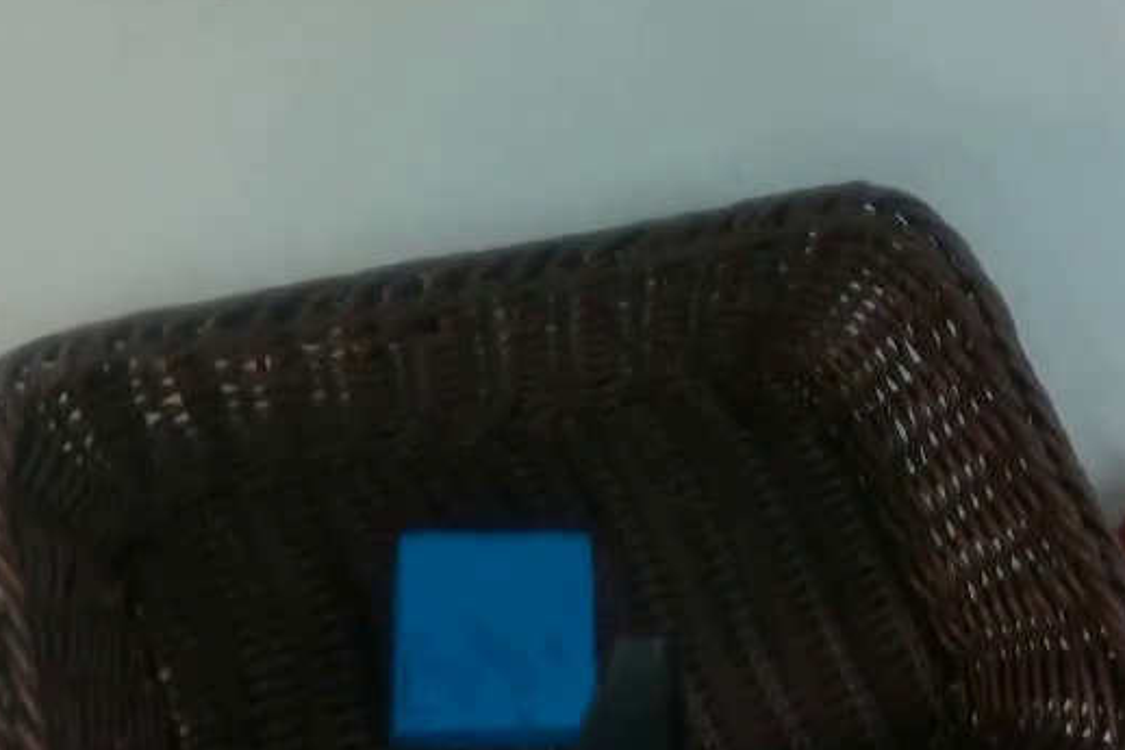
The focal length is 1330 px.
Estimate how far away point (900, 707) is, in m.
0.401
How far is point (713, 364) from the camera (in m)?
0.432
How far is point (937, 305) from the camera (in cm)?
40.6
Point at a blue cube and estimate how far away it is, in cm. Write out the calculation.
Location: (496, 607)
Opposite edges: (393, 639), (595, 642)
Apparent size = sqrt((595 - 393)**2 + (642 - 639)**2) = 202 px
True size ~ 5.0 cm
Depth = focal length * true size / apparent size = 1330 * 5.0 / 202 = 32.9 cm
